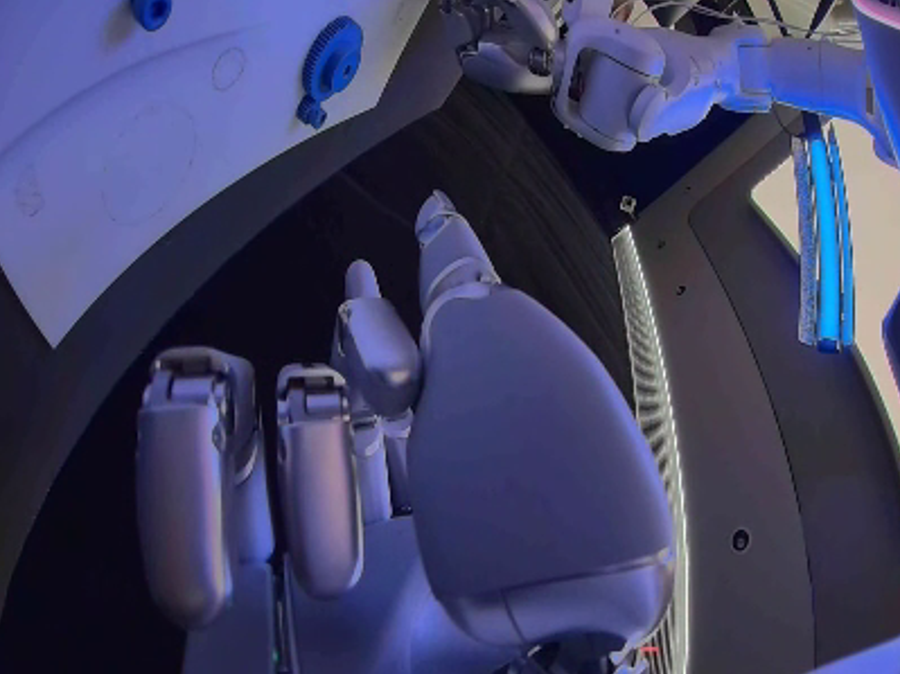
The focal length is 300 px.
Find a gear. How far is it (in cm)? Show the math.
Position in the image: (328, 59)
Edges: (315, 97), (354, 20)
Size in pixels = sqrt((354 - 315)^2 + (97 - 20)^2) = 86 px
Actual size ≈ 5.8 cm
Depth = focal length * actual size / size in pixels = 300 * 5.8 / 86 = 20.2 cm
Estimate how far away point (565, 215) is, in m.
1.992
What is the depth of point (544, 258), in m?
1.530
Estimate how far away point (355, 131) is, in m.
0.397
